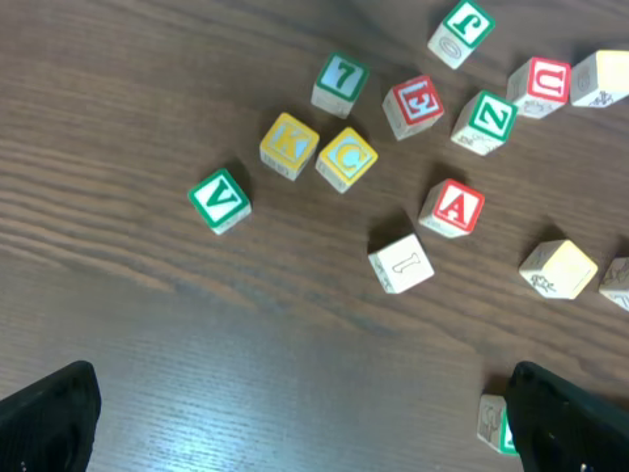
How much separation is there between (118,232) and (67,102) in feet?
0.34

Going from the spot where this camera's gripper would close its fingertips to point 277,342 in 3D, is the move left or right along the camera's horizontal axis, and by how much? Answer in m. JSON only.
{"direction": "left", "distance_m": 0.022}

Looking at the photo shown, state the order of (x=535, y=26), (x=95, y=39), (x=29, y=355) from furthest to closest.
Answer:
(x=535, y=26), (x=95, y=39), (x=29, y=355)

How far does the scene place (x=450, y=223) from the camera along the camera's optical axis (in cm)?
28.8

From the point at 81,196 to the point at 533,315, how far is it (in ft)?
1.11

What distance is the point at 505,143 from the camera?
33.1cm

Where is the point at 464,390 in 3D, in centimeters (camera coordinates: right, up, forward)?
(10.7, -11.0, 30.7)

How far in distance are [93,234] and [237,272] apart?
10.4 centimetres

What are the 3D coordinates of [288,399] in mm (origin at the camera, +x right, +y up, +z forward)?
(-18, -113, 293)

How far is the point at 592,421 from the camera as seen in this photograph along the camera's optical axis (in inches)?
2.66

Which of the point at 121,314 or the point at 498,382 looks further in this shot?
the point at 498,382

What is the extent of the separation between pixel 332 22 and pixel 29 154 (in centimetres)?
24.3

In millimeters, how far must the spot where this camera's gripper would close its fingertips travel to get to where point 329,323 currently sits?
209

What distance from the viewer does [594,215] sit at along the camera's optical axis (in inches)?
13.07

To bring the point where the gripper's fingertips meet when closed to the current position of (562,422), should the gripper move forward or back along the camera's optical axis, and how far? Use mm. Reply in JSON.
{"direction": "back", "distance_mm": 21}

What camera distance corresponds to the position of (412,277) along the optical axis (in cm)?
28.1

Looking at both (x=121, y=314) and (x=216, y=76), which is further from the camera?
(x=216, y=76)

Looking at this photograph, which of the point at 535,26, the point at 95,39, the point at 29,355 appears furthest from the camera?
the point at 535,26

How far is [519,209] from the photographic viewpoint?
32.6 centimetres

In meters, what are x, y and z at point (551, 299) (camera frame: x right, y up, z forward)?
(0.176, -0.047, 0.321)

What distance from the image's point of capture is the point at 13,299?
0.28 m

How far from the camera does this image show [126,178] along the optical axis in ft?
0.98

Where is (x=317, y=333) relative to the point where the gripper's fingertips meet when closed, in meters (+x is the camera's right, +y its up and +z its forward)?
(0.006, -0.035, 0.205)

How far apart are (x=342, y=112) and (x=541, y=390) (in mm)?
256

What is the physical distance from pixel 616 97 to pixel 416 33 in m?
0.16

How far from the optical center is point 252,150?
0.31 m
